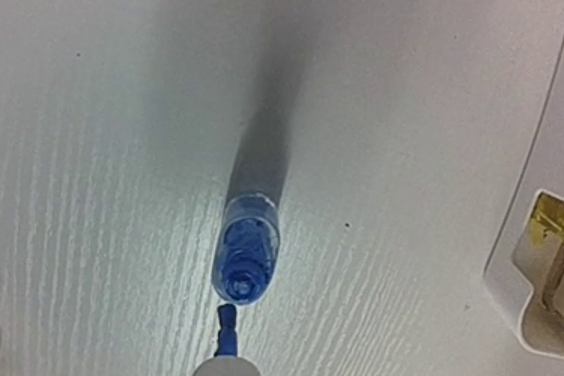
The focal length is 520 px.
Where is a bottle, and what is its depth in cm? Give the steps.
Pixel: (245, 259)
Endpoints: (219, 242), (276, 254)
Size in the image = sqrt((276 - 219)**2 + (254 - 242)**2) = 58 px
Physical size ~ 1.8 cm
Distance from the camera = focal length * physical size / size in the image = 520 * 1.8 / 58 = 16.1 cm
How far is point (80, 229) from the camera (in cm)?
20.5
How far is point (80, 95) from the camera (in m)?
0.189
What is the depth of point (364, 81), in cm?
18.1
